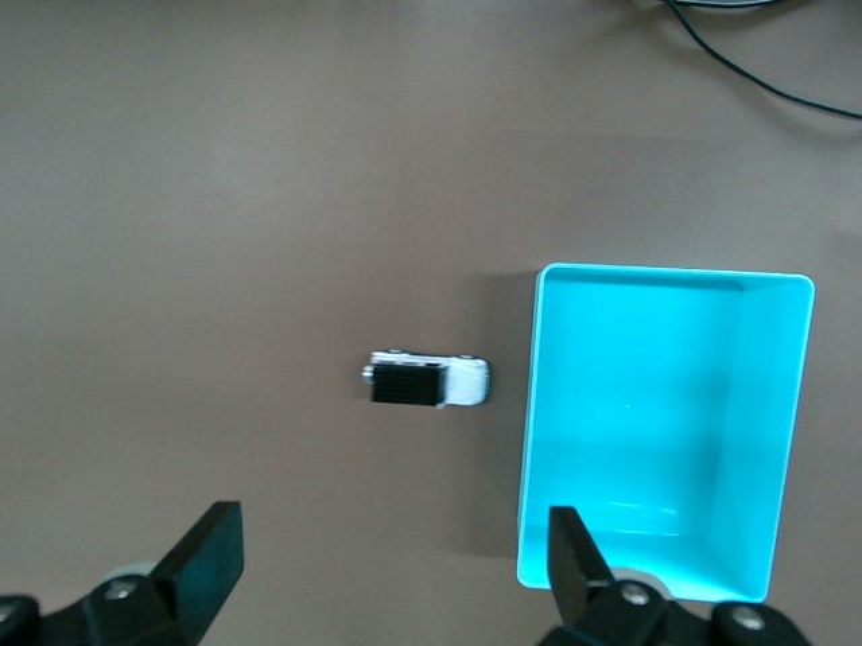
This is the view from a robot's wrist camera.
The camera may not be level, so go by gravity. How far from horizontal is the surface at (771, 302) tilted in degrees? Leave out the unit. 88
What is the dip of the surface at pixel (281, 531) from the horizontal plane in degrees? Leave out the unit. 0
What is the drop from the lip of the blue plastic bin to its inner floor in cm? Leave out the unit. 9.4
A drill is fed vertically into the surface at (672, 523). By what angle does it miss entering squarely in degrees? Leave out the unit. 1
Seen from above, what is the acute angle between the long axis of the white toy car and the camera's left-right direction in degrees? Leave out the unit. 2
